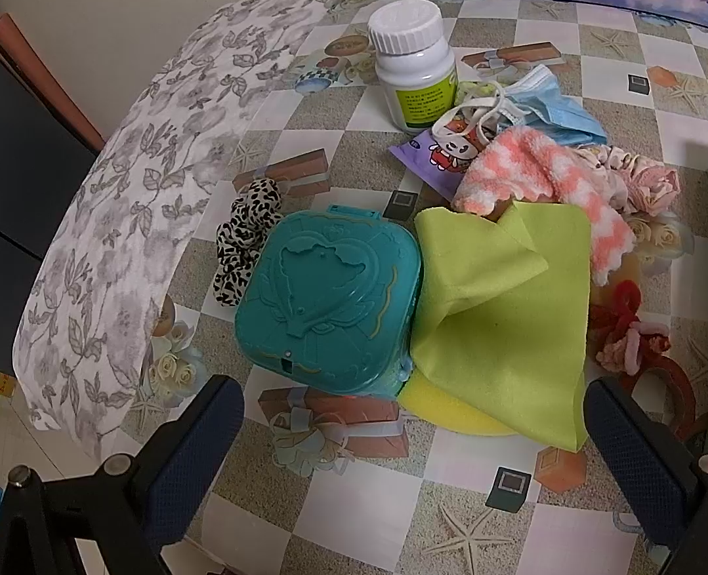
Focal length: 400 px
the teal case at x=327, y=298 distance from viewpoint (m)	0.175
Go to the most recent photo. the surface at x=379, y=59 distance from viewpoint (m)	0.250
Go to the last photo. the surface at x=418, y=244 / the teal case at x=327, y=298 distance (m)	0.047
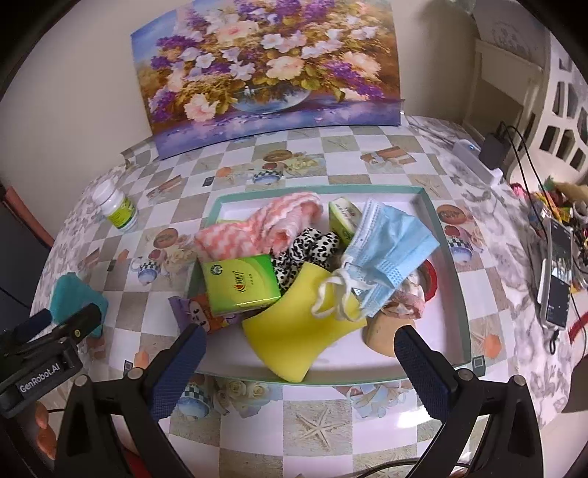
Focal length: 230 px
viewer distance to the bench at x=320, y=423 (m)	0.175
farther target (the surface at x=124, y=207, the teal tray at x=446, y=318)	surface at x=124, y=207
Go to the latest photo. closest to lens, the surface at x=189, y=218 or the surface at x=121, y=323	surface at x=121, y=323
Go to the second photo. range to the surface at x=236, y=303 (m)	0.184
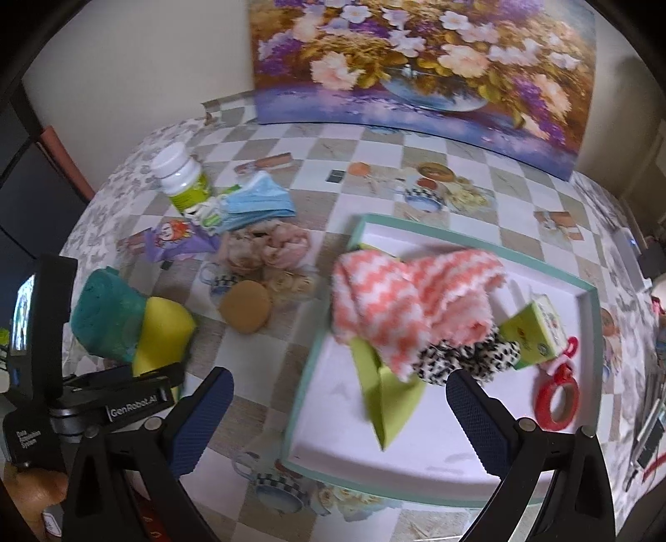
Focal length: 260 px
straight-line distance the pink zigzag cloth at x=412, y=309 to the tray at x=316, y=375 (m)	0.097
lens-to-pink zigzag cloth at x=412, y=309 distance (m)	0.169
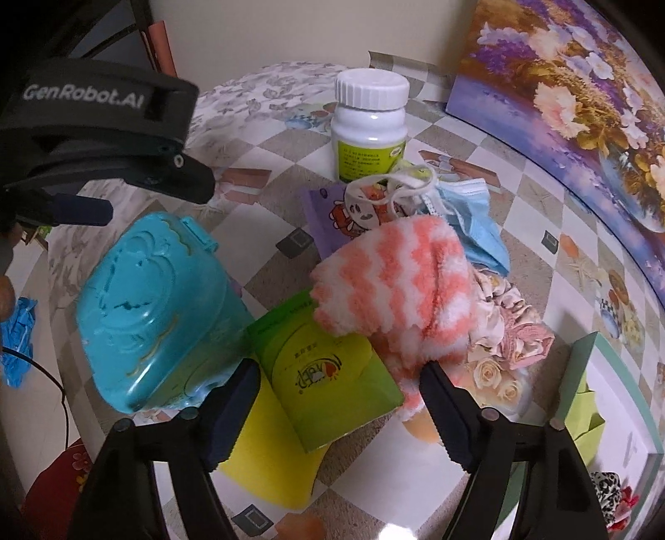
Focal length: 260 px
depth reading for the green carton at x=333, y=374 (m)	0.097
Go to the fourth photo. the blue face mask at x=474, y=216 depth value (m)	0.124
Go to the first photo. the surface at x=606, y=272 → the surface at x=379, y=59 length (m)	0.205
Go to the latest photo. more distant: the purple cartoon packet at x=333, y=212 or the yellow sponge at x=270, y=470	purple cartoon packet
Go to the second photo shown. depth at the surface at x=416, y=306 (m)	0.168
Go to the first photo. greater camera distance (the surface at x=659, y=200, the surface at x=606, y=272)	surface at x=659, y=200
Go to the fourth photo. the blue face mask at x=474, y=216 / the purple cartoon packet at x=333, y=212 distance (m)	0.084
